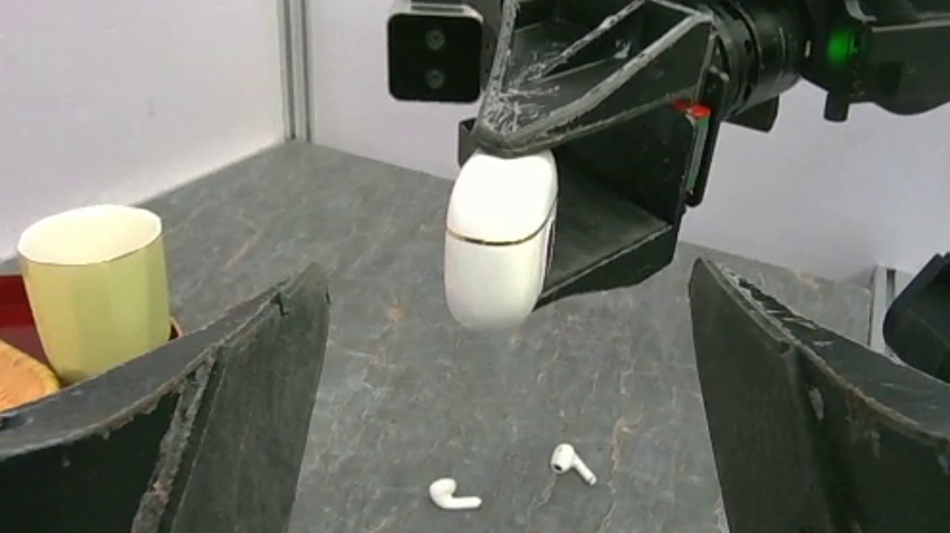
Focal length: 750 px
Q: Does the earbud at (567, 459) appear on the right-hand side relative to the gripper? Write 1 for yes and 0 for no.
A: 1
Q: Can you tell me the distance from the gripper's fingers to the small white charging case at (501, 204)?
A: 2.8 centimetres.
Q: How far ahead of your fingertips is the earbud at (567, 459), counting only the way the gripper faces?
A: 9.2 centimetres.
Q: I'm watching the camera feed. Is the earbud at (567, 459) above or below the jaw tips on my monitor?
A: Below.
